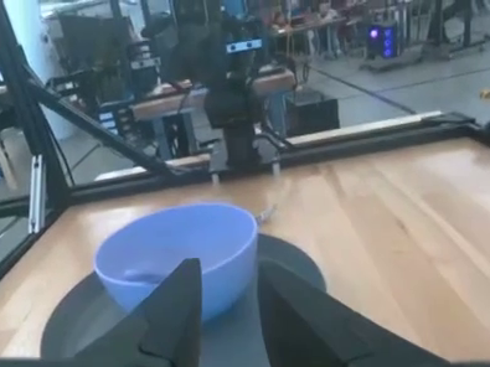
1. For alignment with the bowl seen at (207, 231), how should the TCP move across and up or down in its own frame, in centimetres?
Move the gripper 0.5 centimetres to the right and 9.4 centimetres down.
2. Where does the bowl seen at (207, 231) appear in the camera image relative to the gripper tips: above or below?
In the camera image, the bowl seen at (207, 231) is above the gripper tips.
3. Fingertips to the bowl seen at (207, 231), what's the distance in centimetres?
My estimate: 29.8 centimetres.
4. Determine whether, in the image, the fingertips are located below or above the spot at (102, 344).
In the image, the fingertips are above the spot at (102, 344).
